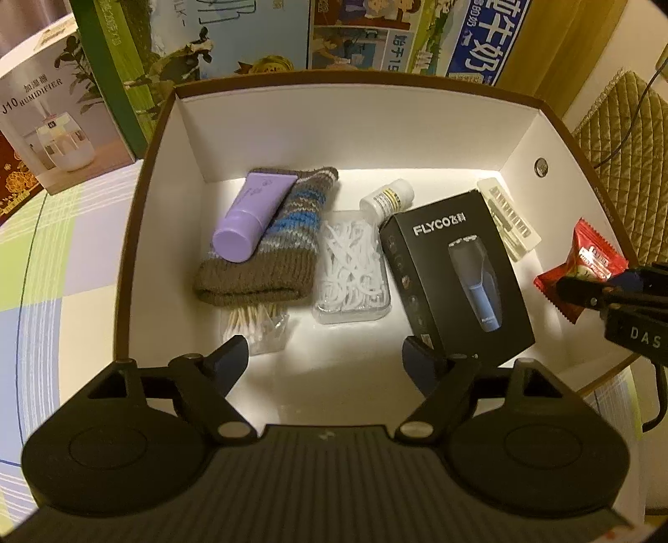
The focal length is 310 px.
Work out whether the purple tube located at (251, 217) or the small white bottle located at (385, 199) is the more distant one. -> small white bottle
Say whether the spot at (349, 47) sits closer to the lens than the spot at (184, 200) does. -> No.
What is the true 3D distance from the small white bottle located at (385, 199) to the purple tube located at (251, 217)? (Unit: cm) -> 11.9
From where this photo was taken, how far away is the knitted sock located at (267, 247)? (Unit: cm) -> 19.8
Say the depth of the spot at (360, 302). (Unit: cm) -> 22.5
